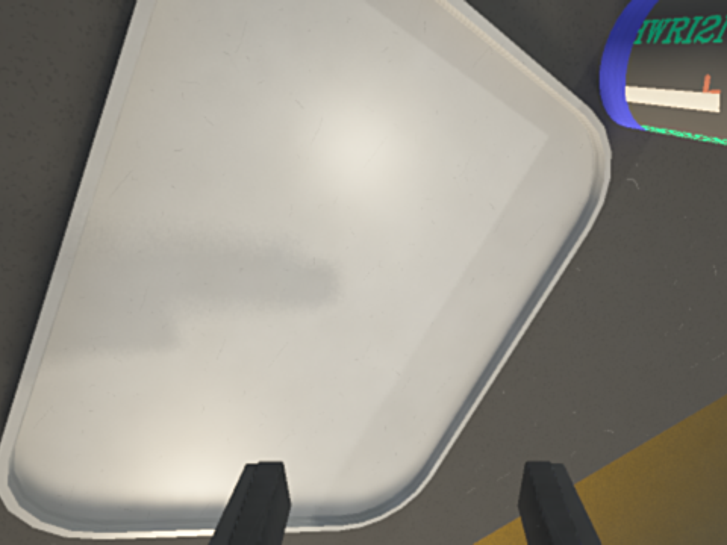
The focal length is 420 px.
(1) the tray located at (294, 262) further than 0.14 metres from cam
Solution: Yes
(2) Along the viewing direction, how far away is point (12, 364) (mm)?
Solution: 169 millimetres
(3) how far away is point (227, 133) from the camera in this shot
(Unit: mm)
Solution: 153 millimetres
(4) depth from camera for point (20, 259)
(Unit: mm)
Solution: 154 millimetres
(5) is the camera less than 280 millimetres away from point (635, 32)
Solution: Yes
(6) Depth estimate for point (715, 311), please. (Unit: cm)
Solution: 31.6 centimetres
